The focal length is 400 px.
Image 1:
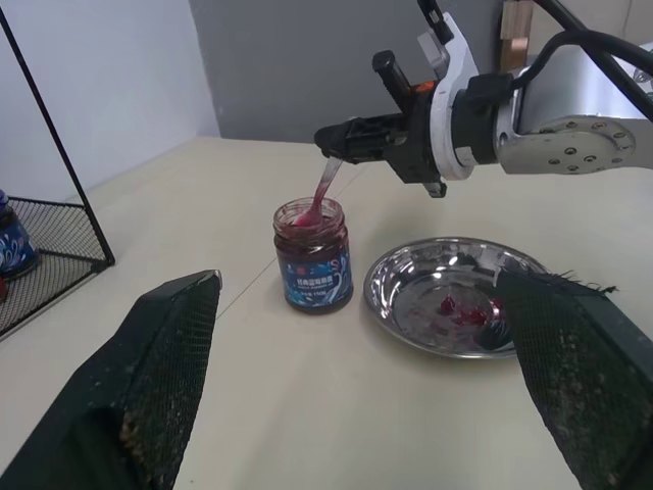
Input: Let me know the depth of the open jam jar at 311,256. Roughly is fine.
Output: approx. 28 cm
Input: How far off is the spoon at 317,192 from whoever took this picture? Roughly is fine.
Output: approx. 30 cm
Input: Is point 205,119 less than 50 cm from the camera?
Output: no
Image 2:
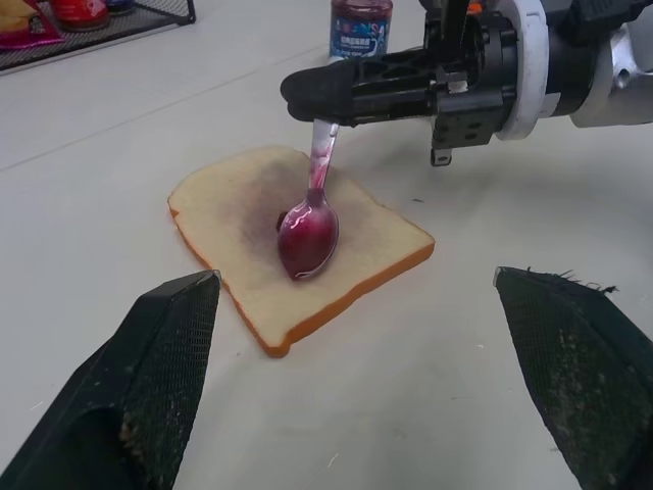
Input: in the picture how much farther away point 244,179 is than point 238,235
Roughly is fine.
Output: approx. 3 cm
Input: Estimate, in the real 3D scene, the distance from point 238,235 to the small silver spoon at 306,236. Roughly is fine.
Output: approx. 5 cm
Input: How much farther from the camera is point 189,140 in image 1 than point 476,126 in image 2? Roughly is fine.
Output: 65 cm
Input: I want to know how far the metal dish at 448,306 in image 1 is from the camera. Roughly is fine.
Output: approx. 30 cm
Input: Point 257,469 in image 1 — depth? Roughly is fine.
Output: approx. 22 cm
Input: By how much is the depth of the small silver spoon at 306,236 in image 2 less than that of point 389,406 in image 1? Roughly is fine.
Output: 5 cm
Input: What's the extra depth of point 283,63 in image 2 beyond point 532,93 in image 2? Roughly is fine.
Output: approx. 24 cm
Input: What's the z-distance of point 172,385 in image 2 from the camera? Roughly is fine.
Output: approx. 7 cm
